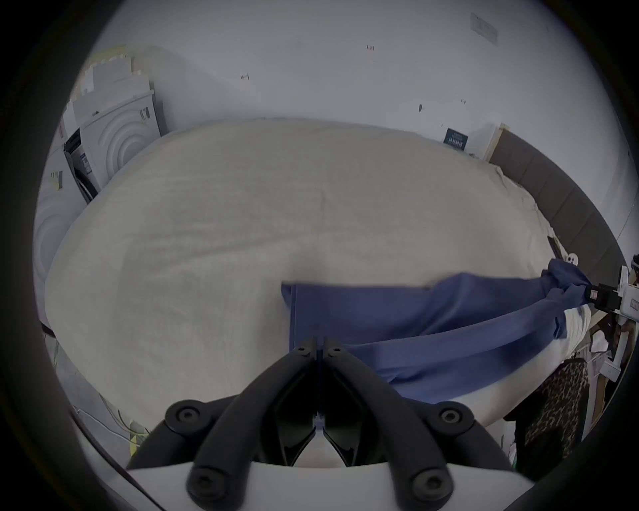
(1) point (315, 263) further from lens than point (194, 396)
Write 1 for yes and 0 for no.
Solution: 1
(2) Point (315, 263) to point (168, 166), how far?
Solution: roughly 55.6 cm
(3) Please report the distance between the lens and point (171, 206).
Solution: About 29.3 cm from the camera.
(4) So how far away from us is point (329, 181) in this picture?
Solution: 36.3 cm, roughly.
